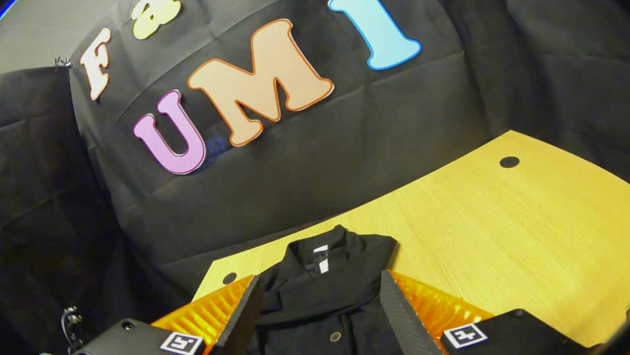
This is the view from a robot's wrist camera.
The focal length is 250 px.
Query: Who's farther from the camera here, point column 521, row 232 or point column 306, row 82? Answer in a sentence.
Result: Between point column 521, row 232 and point column 306, row 82, the greater distance from the camera belongs to point column 306, row 82.
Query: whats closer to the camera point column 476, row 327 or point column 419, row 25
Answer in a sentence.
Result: Comparing how far point column 476, row 327 and point column 419, row 25 are from the camera, the nearer is point column 476, row 327.
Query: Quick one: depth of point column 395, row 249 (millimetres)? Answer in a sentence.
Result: The range from the camera to point column 395, row 249 is 456 mm.
